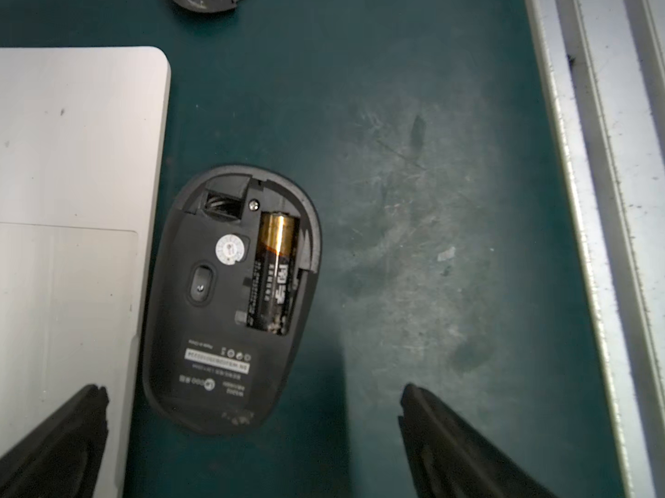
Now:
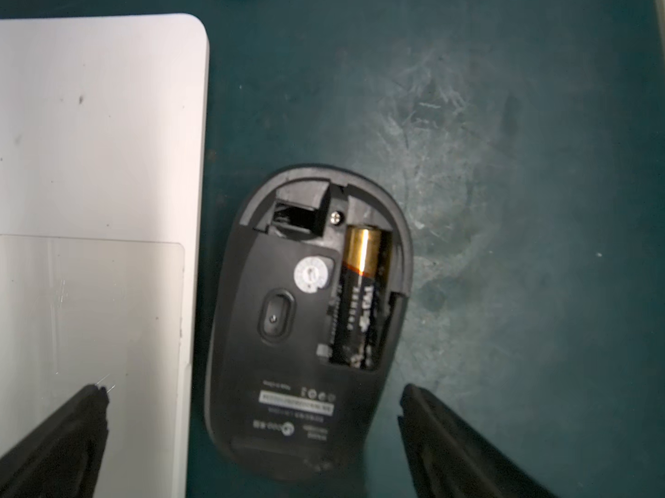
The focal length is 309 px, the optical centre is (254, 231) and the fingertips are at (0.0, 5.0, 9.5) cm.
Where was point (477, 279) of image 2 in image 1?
[390, 269]
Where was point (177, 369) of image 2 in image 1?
[126, 340]
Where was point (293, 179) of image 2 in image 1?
[221, 174]
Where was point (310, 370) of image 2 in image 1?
[229, 332]
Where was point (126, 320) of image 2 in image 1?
[85, 296]
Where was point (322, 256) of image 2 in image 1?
[240, 234]
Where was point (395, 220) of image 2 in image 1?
[305, 209]
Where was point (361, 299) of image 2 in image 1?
[276, 275]
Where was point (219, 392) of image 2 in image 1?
[151, 348]
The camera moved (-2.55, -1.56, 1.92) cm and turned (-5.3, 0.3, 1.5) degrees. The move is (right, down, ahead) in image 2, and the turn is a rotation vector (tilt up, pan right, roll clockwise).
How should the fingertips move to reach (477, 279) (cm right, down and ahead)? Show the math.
In image 1: (390, 269)
Lens distortion: small
With the camera's turn undone = (390, 269) rotated by (5.3, -0.3, -1.5) degrees = (388, 237)
Parallax in x = 388 - 477 = -89 px
Pixels from centre = 388 - 254 = 134 px
Depth = (focal length × move right - pixels from centre × move ahead) / parallax = (309 × (-2.55) - 134 × 1.92) / (-89) = (-787.95 - 257.28) / (-89) = -1045.23 / (-89) = 11.7 cm
Right of the camera = (x - centre x) × depth / focal length = (477 - 254) × 11.7 / 309 = 8.4 cm
Down from the camera = (y - centre y) × depth / focal length = (279 - 231) × 11.7 / 309 = 1.8 cm
From the fingertips = (right, down, depth) - fingertips = (8.4, 1.8, 11.7) - (0.0, 5.0, 9.5) = (8.4, -3.2, 2.2) cm
Is that point where the fingertips would close? no
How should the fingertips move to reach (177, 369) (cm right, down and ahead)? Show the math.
In image 1: (126, 340)
Lens distortion: small
With the camera's turn undone = (126, 340) rotated by (5.3, -0.3, -1.5) degrees = (130, 312)
Parallax in y = 312 - 369 = -57 px
Pixels from centre = 312 - 231 = 81 px
Depth = (focal length × move down - pixels from centre × move ahead) / parallax = (309 × (-1.56) - 81 × 1.92) / (-57) = (-482.04 - 155.52) / (-57) = -637.56 / (-57) = 11.2 cm
Right of the camera ≈ -2.8 cm
Down from the camera ≈ 4.7 cm
From the fingertips = (right, down, depth) - fingertips = (-2.8, 4.7, 11.2) - (0.0, 5.0, 9.5) = (-2.8, -0.3, 1.7) cm
Is that point where the fingertips would close? no
